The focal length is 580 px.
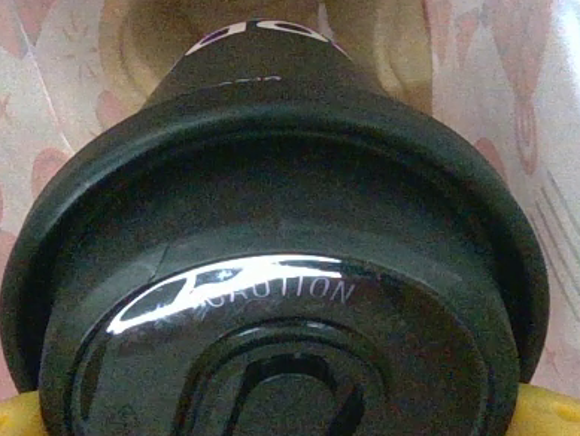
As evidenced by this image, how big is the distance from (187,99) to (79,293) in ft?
0.102

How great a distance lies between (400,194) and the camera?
0.081 m

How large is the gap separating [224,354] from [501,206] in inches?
1.78

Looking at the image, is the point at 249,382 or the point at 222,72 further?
the point at 222,72

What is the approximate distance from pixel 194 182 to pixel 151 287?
0.055 ft

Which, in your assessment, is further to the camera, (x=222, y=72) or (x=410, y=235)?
(x=222, y=72)

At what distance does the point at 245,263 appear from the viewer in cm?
7.0

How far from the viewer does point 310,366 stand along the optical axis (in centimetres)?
7.6

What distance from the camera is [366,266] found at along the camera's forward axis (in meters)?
0.071

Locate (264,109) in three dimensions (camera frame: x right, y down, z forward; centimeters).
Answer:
(-0.4, -1.5, 7.9)

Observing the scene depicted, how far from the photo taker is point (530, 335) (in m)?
0.096

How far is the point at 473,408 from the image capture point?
0.266 feet

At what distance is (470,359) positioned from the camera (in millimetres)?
77

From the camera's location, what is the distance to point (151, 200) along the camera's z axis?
0.263 feet

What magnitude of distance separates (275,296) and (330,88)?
0.032 meters

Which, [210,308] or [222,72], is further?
[222,72]

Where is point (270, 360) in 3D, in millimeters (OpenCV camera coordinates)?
(-3, 18, 75)

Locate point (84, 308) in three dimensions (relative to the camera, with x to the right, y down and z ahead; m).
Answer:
(-0.026, 0.011, 0.073)

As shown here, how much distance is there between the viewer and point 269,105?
0.079 meters
